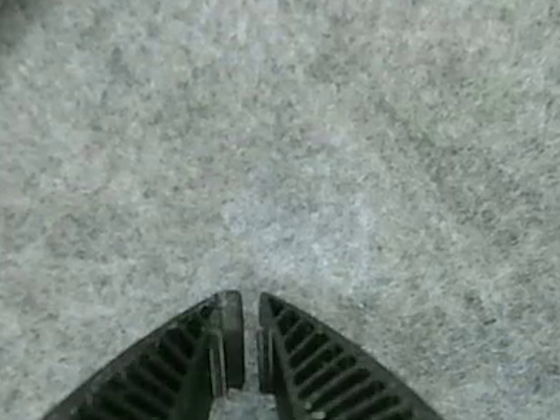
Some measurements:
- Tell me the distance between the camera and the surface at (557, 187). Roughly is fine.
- 14 centimetres
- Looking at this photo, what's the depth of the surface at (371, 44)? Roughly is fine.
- 13 centimetres
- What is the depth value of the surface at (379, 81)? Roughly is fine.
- 13 centimetres
